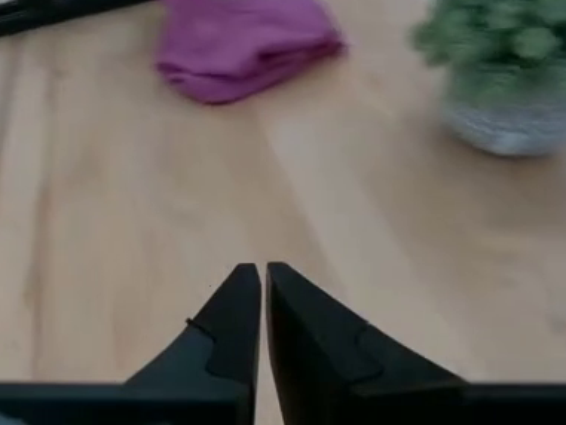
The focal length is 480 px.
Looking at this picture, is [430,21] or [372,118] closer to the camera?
[430,21]

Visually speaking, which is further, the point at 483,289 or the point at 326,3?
the point at 326,3

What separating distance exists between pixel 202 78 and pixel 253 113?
0.203 ft

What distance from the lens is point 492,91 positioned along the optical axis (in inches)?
12.59

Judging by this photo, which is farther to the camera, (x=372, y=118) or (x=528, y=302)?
(x=372, y=118)

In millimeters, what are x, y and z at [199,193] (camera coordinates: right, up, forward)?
(-69, 15, 390)

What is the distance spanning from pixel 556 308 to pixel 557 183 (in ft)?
0.365

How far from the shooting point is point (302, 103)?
47.0 centimetres

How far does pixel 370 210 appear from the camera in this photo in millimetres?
370

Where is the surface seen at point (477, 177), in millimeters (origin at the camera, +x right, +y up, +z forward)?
(145, 27, 389)

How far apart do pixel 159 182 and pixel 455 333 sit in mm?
248

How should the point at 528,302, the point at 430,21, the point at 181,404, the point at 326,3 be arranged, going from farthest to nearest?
1. the point at 326,3
2. the point at 430,21
3. the point at 528,302
4. the point at 181,404

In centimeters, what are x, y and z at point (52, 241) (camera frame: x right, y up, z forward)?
(-18.0, -2.3, 35.9)

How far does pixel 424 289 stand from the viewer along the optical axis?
1.055 ft

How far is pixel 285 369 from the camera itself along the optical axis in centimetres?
8.7

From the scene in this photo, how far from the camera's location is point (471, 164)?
0.398 metres

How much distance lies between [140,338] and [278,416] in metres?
0.099

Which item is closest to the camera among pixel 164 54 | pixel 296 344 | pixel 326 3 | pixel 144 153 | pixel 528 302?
pixel 296 344

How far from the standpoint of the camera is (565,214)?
0.359m

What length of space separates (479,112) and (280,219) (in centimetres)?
15.5

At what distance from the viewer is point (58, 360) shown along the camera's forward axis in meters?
0.290

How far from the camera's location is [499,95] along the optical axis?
1.050 feet

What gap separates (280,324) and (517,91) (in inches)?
11.20
